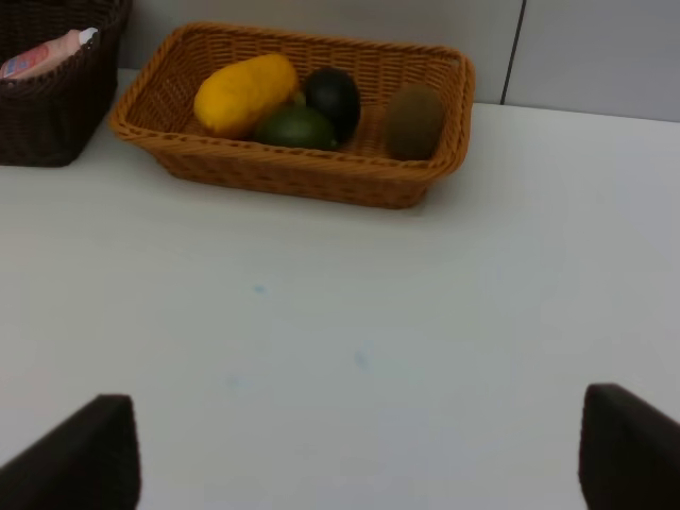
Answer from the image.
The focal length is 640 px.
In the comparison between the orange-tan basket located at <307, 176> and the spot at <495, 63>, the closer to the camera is the orange-tan basket located at <307, 176>.
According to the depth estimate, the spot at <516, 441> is forty centimetres from the camera.
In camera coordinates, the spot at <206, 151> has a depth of fifty-one centimetres.
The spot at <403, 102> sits fifty-seven centimetres from the camera.
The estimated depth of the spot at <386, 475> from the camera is thirty-nine centimetres.
